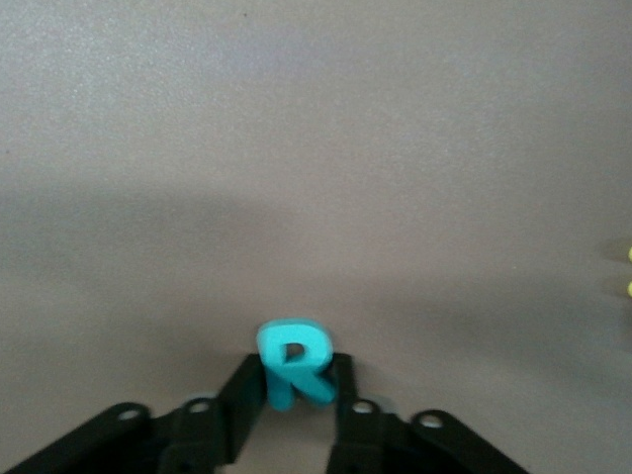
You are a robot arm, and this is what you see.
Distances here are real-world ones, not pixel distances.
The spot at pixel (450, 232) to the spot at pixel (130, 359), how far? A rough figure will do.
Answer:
I get 0.13 m.
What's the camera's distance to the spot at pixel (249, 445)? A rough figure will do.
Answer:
Estimated at 0.16 m.
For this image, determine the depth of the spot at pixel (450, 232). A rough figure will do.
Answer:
0.15 m or so.
